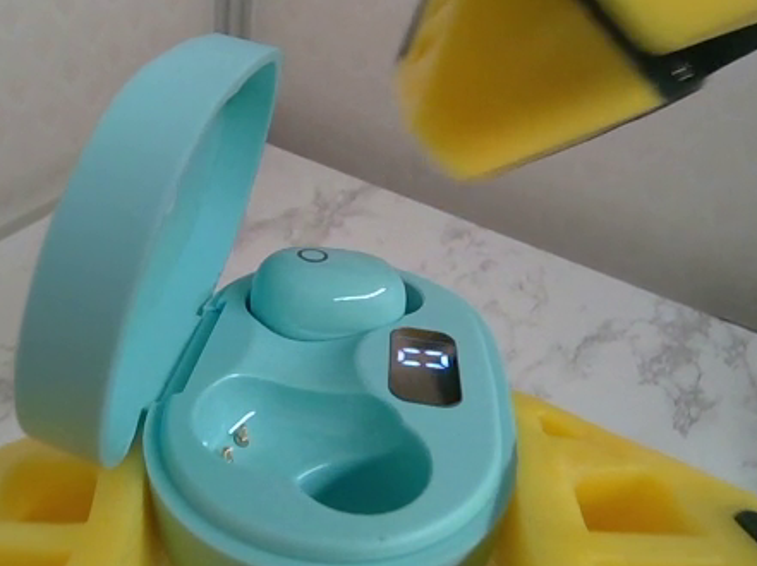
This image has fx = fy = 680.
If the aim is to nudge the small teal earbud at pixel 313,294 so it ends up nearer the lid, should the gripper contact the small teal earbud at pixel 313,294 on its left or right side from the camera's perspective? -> right
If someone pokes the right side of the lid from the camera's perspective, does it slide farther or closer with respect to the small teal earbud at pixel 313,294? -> farther
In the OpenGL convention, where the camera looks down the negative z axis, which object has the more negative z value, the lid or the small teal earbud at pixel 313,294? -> the small teal earbud
